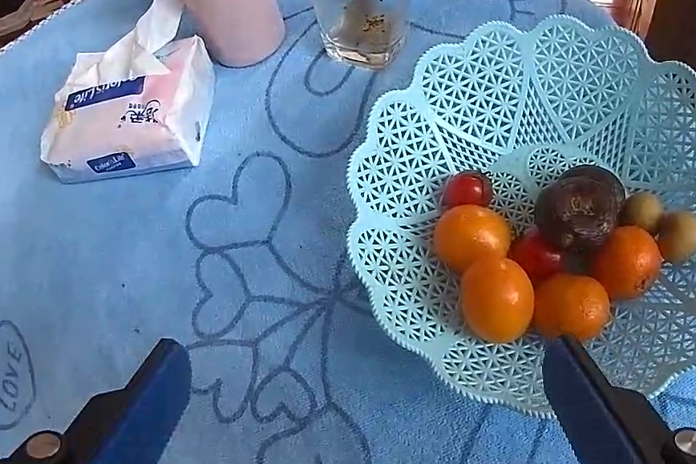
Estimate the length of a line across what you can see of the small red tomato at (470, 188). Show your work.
True span ~ 2.6 cm
Opposite edges: (443, 189), (491, 188)
Span in pixels = sqrt((491 - 443)**2 + (189 - 188)**2) = 48 px
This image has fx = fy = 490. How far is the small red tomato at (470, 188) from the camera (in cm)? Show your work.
Depth = focal length * true span / span in pixels = 490 * 2.6 / 48 = 26.5 cm
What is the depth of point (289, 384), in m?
0.248
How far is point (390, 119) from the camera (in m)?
0.266
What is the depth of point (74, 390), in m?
0.259
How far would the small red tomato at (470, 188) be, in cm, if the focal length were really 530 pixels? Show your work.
Depth = focal length * true span / span in pixels = 530 * 2.6 / 48 = 28.7 cm
